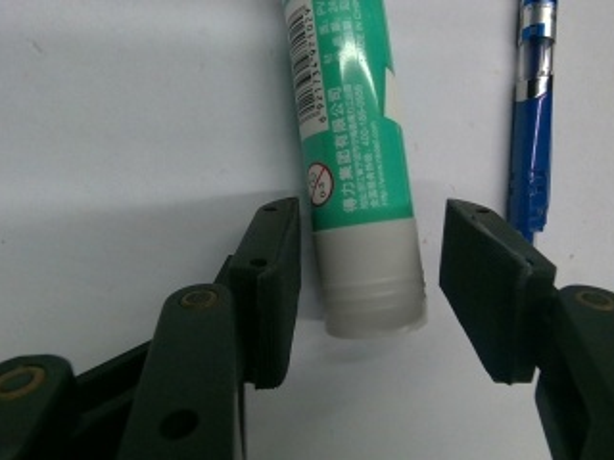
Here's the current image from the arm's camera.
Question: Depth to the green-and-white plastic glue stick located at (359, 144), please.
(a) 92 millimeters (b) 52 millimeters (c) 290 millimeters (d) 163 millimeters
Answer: a

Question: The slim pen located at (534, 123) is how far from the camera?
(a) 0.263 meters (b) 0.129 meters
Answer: b

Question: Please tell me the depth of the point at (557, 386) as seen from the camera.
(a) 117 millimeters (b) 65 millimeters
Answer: b

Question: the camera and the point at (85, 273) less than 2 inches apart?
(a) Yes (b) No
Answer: b

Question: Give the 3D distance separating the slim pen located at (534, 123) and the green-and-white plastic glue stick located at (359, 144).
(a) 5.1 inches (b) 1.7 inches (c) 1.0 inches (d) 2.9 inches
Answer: d

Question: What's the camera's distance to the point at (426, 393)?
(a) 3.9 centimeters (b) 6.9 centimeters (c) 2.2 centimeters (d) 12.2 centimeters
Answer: d

